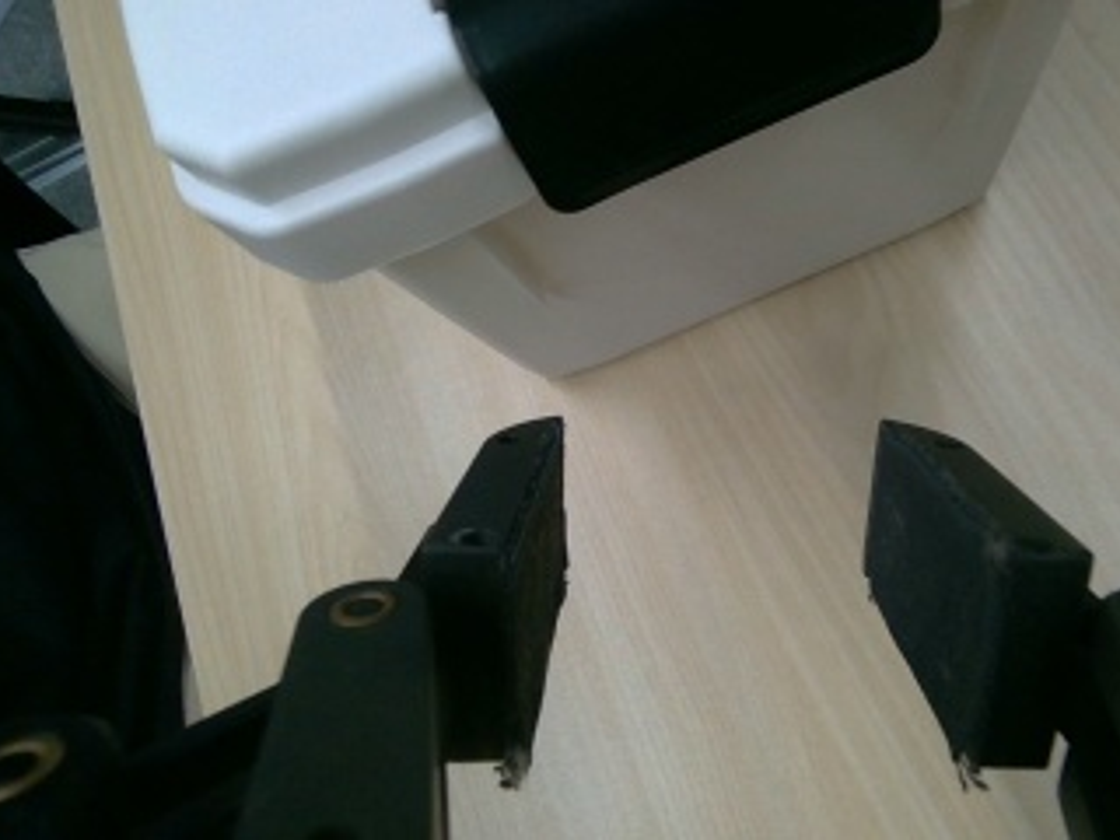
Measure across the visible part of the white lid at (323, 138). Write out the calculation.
Real size ≈ 5.3 cm
Opposite edges: (155, 138), (502, 138)
Apparent size = 502 - 155 = 347 px
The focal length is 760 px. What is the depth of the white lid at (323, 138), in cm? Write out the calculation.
Distance from the camera = focal length · real size / apparent size = 760 · 5.3 / 347 = 11.6 cm
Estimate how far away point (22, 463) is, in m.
0.340
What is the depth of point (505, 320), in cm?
19.0
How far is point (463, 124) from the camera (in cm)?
11.3
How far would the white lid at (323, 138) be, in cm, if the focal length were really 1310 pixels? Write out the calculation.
Distance from the camera = focal length · real size / apparent size = 1310 · 5.3 / 347 = 20.0 cm
